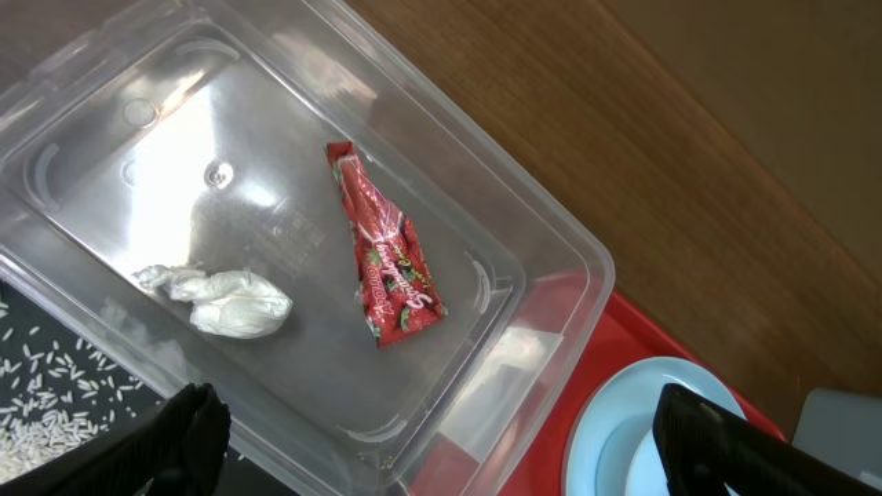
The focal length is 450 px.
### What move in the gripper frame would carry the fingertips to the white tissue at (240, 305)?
Left 4.4 inches, down 2.5 inches, forward 5.4 inches.

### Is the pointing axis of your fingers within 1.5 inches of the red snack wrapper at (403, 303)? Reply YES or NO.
NO.

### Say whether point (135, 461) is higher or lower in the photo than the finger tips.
Lower.

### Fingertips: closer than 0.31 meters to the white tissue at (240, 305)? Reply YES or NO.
YES.

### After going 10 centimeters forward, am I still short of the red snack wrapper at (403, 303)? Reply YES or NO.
YES.

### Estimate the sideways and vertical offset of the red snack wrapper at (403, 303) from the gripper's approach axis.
Left 1.0 inches, down 3.6 inches.

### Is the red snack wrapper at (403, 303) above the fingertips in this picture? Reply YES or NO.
YES.

